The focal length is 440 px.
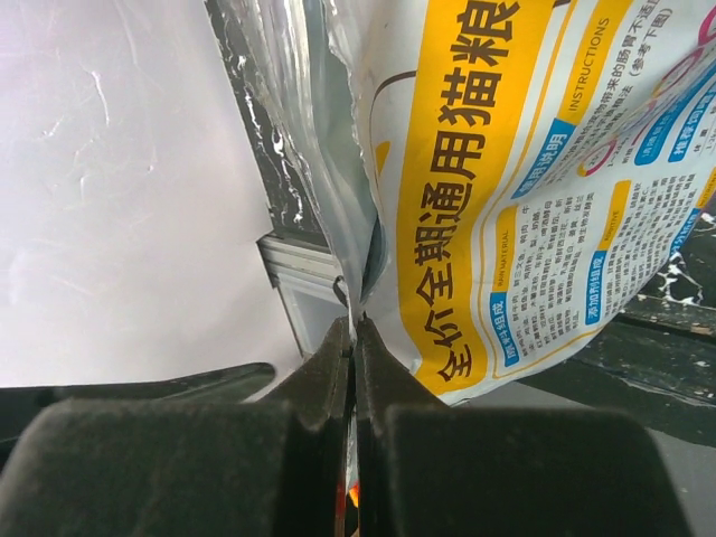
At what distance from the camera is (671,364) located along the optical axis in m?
0.387

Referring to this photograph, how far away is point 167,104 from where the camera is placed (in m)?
0.567

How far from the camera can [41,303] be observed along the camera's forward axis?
0.508m

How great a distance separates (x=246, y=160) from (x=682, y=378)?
0.581 metres

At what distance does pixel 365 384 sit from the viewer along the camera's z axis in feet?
0.298

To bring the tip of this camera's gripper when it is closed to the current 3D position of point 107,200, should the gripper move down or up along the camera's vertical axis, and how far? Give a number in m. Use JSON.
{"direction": "up", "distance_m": 0.109}

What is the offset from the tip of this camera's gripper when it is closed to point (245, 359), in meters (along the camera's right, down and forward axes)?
(-0.193, 0.130, 0.607)

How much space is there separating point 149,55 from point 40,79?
0.126m

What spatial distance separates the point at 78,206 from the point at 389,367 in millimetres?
545

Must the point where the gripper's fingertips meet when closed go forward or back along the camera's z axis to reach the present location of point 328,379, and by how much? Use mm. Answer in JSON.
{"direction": "back", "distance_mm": 57}

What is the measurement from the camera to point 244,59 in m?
0.530

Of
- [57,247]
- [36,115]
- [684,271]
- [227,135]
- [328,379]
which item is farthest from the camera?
[227,135]

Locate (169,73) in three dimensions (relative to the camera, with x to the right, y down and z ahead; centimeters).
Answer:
(-24.4, -25.7, 56.0)

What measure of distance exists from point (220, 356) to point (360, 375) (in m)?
0.668

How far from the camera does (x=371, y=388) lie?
0.087 m

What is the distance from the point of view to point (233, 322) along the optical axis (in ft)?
2.367

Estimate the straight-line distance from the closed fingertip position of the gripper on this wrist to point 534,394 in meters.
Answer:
0.433

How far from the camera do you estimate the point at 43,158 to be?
479 mm

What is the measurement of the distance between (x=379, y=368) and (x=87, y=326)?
57.2cm

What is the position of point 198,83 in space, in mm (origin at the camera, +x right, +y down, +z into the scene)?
(-216, -255, 586)

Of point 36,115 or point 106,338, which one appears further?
point 106,338

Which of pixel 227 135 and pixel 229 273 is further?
pixel 229 273

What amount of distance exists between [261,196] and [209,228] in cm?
9.2

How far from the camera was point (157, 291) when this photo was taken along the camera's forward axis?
61.1 centimetres

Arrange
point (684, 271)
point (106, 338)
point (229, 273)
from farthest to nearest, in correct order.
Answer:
point (229, 273) → point (106, 338) → point (684, 271)

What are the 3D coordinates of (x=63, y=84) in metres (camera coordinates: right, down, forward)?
(-0.326, -0.208, 0.479)

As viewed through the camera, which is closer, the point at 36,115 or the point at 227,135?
the point at 36,115
